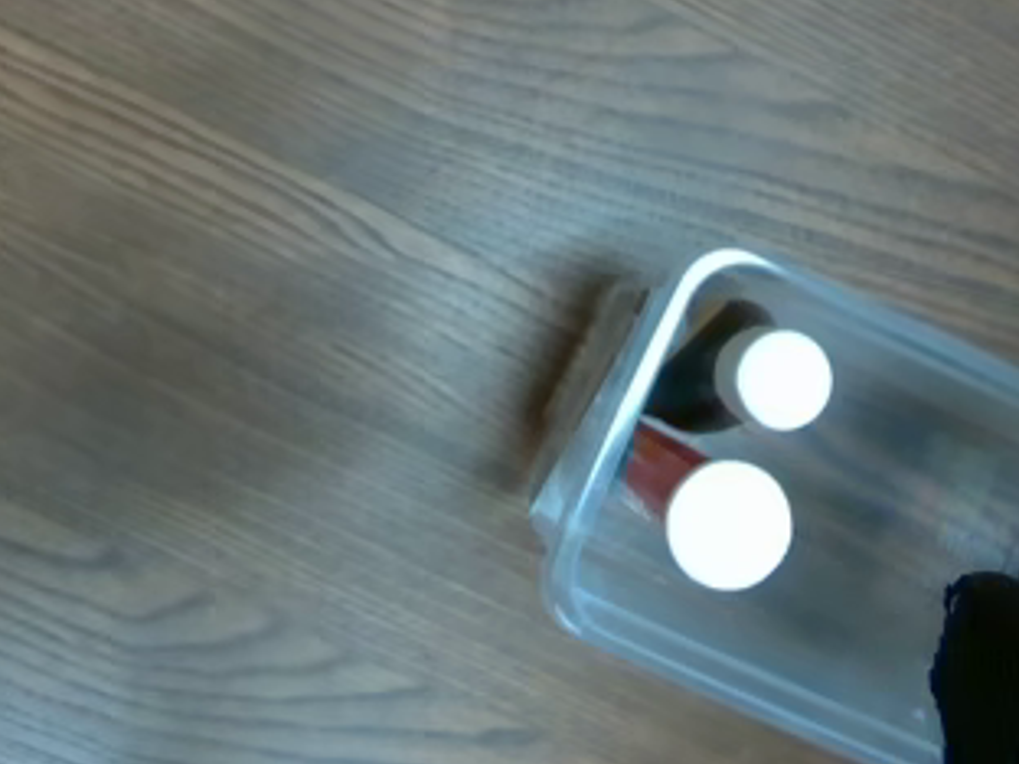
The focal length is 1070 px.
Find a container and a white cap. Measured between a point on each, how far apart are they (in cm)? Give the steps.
Container: pixel (935, 468), depth ≈ 43.9 cm
White cap: pixel (726, 514), depth ≈ 28.3 cm
Difference across the image ≈ 13.3 cm
Depth difference = 43.9 - 28.3 = 15.6 cm
Total distance = √(difference across the image² + depth difference²) = √(13.3² + 15.6²) = 20.5 cm
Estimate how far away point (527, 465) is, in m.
0.420
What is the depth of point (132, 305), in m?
0.403
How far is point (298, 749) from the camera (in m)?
0.408
